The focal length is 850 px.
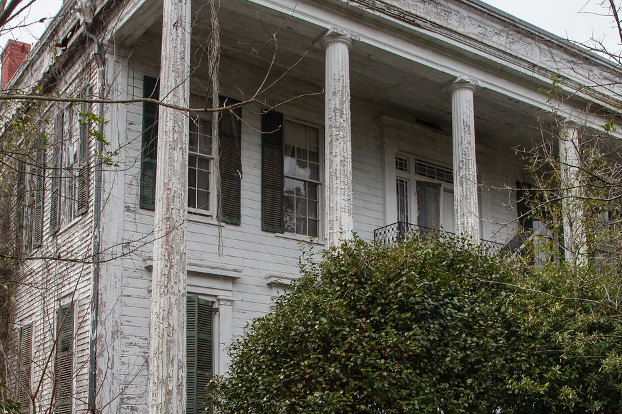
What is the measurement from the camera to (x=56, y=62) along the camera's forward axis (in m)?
14.0

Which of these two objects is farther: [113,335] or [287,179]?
[287,179]

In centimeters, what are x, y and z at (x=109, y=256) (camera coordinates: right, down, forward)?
(-292, 72, 1224)

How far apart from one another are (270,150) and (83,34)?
3.36 m

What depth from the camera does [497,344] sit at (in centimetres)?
876

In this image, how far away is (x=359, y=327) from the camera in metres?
8.57

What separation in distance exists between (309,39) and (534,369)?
21.1 feet

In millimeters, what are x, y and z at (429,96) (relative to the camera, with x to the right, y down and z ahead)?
(2043, -1893, 14869)

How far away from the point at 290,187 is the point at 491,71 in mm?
3860

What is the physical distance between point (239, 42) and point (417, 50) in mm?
2878

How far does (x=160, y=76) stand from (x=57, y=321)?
3.92m

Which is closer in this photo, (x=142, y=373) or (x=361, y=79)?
(x=142, y=373)

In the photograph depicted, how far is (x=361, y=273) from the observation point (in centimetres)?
906

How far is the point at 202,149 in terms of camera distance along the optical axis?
13.2 metres

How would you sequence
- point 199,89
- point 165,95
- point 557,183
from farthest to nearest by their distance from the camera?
point 199,89 → point 557,183 → point 165,95

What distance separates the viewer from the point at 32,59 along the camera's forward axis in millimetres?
10446

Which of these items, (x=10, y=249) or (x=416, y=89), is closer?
(x=10, y=249)

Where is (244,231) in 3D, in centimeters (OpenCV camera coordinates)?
(-104, 38, 1322)

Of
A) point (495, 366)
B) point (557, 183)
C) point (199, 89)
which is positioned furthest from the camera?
point (199, 89)

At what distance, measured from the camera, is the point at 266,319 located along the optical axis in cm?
928

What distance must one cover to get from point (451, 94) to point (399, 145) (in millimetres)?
1534

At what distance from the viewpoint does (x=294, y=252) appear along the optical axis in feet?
44.9

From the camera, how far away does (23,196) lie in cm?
779
